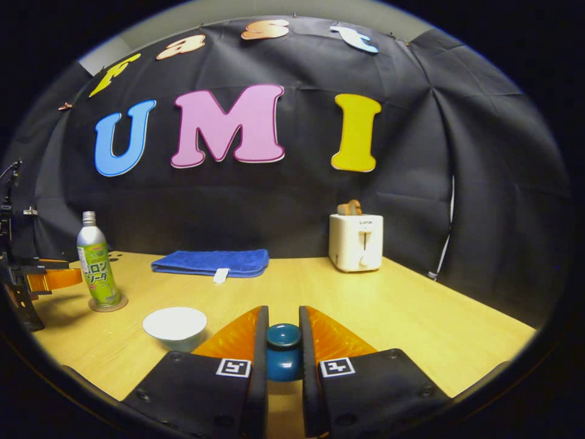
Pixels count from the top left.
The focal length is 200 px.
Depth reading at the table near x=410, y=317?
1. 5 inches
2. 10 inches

2

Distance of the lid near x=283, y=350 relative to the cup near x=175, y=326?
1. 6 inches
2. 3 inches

1

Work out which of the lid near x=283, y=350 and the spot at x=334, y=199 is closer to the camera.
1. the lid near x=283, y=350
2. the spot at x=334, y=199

1

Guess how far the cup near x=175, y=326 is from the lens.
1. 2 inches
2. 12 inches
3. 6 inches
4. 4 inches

3

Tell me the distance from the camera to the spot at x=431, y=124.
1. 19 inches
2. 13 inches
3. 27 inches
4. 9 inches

1

